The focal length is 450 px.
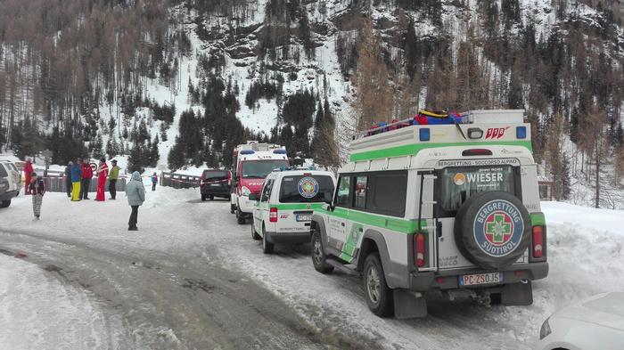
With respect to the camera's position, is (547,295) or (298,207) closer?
(547,295)

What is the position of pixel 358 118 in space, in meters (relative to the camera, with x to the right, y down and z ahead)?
(2.23, -2.72, 21.61)

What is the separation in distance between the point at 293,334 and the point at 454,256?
1.99 m

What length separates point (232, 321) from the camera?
5.53 metres

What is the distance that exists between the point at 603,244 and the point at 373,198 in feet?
11.3

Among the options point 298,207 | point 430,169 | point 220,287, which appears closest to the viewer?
point 430,169

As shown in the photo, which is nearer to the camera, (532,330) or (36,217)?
(532,330)

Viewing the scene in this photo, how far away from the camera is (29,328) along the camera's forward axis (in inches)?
202

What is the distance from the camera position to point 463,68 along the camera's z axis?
1853 cm

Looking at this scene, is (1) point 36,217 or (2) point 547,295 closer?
(2) point 547,295

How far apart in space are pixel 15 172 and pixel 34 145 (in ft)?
217

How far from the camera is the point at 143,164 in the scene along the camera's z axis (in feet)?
260

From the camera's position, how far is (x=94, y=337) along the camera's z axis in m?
4.89

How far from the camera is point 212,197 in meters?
26.5

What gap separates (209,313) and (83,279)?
3.10 metres

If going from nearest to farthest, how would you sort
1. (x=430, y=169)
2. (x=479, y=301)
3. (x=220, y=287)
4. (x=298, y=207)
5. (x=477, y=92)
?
(x=430, y=169), (x=479, y=301), (x=220, y=287), (x=298, y=207), (x=477, y=92)

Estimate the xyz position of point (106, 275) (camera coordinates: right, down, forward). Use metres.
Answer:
(-3.57, 1.75, 7.88)

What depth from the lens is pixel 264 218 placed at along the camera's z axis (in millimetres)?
10305

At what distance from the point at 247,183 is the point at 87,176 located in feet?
31.0

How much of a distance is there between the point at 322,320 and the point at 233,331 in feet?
3.60

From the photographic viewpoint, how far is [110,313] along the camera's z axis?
18.9 feet

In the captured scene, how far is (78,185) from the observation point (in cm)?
1988

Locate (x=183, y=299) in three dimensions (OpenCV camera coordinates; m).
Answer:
(-1.83, 1.78, 6.45)
